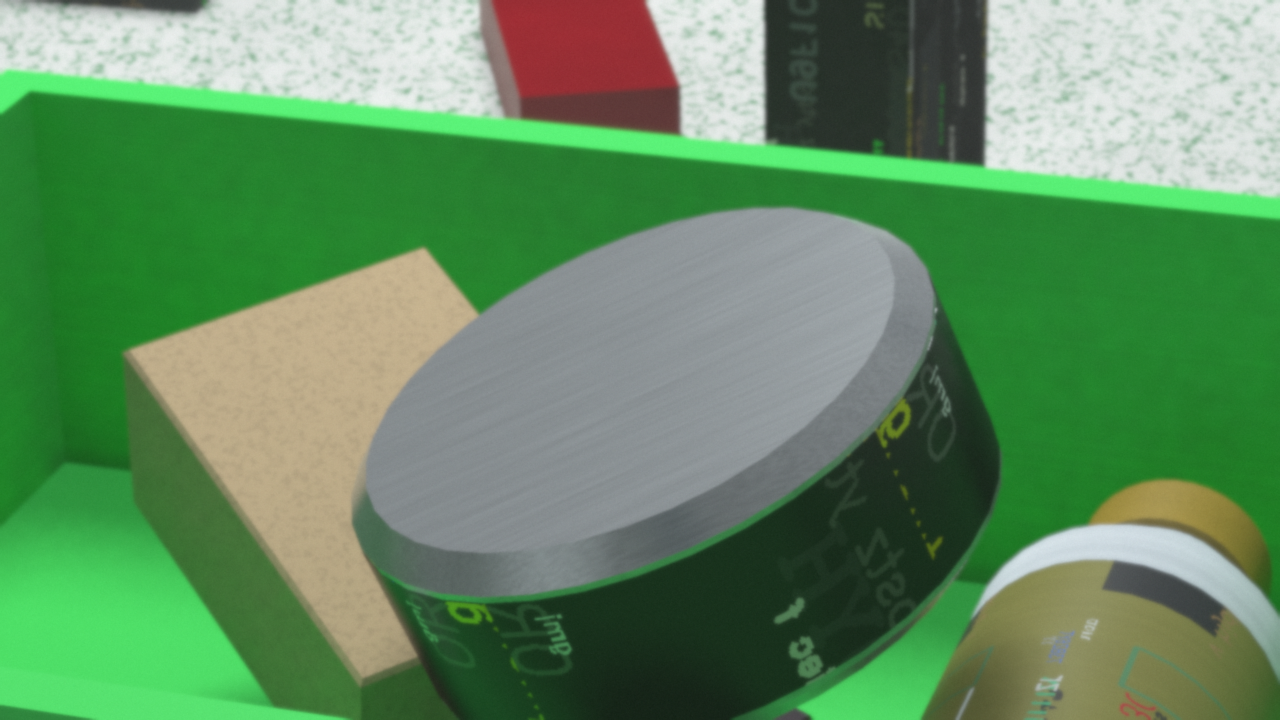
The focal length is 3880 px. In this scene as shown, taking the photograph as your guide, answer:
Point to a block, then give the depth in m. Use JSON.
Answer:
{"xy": [581, 64], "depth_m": 0.831}

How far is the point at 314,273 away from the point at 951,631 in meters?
0.126

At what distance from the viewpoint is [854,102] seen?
28.60 inches

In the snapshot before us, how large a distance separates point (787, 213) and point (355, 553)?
82 millimetres

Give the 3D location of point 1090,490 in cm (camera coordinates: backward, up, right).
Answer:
(-63.8, -2.1, 7.4)

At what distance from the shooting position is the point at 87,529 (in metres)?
0.677

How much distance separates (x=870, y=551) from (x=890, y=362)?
0.025m

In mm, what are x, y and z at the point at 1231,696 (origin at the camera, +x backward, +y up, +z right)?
(-537, -47, 82)

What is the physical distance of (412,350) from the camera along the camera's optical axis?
59.6cm

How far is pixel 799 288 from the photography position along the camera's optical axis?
522 mm

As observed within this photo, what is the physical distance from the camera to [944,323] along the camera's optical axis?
0.516 m

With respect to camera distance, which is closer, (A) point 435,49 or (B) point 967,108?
(B) point 967,108

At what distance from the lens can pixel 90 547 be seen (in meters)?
0.671

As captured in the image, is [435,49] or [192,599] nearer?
[192,599]

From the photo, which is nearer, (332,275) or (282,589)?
(282,589)

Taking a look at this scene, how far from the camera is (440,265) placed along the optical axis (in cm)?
65.9

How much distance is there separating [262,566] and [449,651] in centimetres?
6.5

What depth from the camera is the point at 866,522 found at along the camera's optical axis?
495 mm
